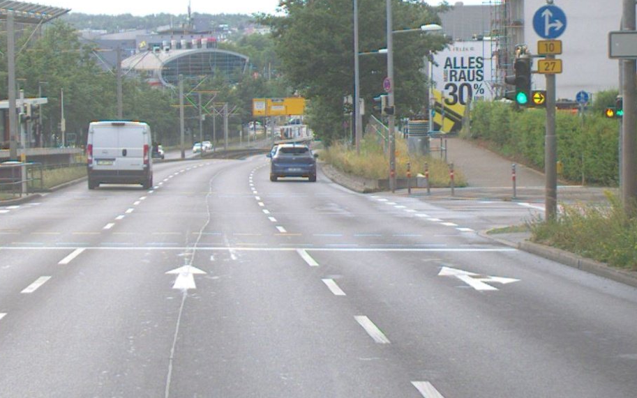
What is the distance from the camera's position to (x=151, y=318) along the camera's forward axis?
20.4m

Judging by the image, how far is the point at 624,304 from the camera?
2253 cm

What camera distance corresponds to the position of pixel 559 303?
74.0ft

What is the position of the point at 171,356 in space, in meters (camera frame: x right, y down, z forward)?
(-1.03, 1.10, 16.82)

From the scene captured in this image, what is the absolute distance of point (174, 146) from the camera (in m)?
77.4

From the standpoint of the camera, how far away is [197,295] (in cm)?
2329

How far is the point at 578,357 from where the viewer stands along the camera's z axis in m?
17.1

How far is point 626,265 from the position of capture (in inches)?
1097

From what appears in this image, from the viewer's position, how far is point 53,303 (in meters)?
22.0

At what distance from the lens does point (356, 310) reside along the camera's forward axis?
2151 cm
